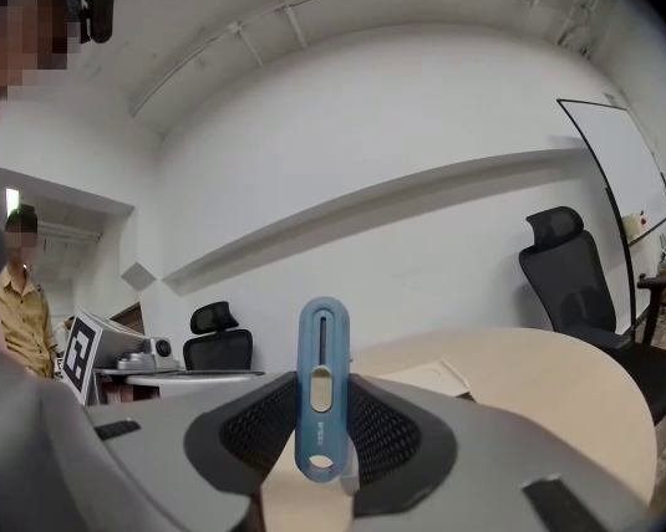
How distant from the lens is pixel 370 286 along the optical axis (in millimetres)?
926

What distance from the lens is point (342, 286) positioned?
954mm

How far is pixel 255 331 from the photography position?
1040 millimetres

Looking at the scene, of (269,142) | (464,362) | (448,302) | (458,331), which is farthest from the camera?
(269,142)

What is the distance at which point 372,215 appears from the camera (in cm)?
95.1

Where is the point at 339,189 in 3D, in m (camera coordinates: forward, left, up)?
(0.845, -0.031, 0.358)

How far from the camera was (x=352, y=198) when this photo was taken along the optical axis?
2.892ft

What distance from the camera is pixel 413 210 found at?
2.984 feet

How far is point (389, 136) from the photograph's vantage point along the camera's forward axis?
824 millimetres

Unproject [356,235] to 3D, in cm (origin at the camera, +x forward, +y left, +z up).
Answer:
(96.0, -12.2, 15.8)

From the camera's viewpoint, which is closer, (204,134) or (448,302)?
(448,302)

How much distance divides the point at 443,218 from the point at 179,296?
185.8cm

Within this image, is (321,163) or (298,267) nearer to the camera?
(321,163)

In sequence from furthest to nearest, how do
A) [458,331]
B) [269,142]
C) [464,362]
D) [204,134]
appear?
[204,134] > [269,142] > [458,331] > [464,362]

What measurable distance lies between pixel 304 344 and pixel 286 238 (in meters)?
0.988

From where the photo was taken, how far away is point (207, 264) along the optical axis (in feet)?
3.698

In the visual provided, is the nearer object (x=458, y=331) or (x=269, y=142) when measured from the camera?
(x=458, y=331)

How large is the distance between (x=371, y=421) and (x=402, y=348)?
780 mm

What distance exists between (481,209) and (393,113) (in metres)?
0.679

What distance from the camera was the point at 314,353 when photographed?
100 mm

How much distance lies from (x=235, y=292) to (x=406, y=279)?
0.998 meters

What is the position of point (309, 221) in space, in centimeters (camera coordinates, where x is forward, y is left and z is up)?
(100.2, 12.7, 24.2)

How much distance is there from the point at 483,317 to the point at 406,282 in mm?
447
